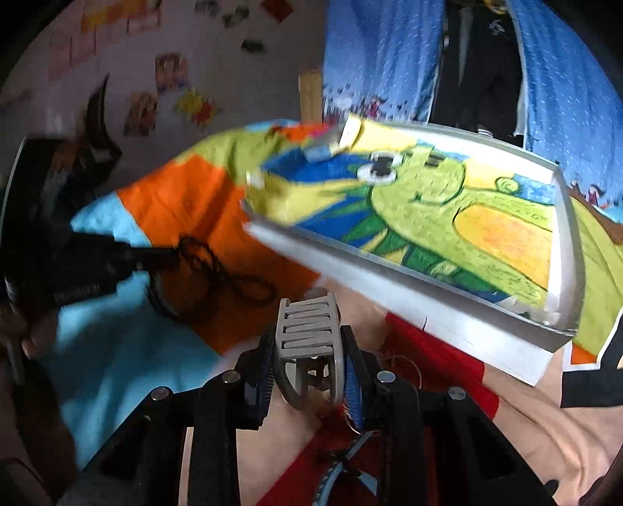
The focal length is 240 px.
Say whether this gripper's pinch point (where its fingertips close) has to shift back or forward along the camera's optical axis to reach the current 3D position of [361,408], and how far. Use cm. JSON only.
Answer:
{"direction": "back", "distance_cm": 6.4}

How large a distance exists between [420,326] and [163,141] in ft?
6.770

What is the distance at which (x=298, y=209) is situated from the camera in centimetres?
27.4

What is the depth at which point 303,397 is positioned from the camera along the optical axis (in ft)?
0.345

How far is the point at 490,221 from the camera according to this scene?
0.184 meters

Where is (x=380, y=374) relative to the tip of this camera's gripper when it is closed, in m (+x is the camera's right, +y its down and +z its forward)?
(0.025, 0.001, -0.052)

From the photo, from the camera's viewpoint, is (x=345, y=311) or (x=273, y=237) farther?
(x=273, y=237)

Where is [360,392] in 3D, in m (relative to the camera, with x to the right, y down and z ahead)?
(0.018, 0.040, 0.070)

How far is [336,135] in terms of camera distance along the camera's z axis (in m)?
0.331

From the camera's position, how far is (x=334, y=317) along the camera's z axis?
0.377 feet

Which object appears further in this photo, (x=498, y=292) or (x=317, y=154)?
(x=317, y=154)

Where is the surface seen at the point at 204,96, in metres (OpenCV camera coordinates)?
(-0.839, -1.426, 1.433)

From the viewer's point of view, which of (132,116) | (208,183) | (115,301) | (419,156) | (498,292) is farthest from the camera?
(132,116)

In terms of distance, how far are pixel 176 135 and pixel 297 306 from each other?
2041 mm

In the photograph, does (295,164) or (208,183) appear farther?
(208,183)

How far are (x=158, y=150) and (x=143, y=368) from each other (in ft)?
6.457

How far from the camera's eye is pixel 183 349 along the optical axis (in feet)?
0.528

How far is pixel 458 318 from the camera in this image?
157 mm

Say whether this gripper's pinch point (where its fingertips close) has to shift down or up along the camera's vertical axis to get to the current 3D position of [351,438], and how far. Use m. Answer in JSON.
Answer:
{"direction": "down", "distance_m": 0.072}

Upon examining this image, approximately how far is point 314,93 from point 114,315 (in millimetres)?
1618

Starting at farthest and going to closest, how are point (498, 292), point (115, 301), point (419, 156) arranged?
point (419, 156), point (115, 301), point (498, 292)

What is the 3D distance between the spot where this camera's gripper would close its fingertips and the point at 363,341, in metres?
0.070

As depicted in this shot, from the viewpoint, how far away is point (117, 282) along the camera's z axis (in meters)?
0.118

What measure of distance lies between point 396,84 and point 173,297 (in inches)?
43.61

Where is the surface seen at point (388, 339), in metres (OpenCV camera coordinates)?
(0.064, 0.054, 0.177)

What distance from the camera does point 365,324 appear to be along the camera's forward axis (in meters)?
0.188

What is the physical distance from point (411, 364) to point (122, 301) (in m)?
0.268
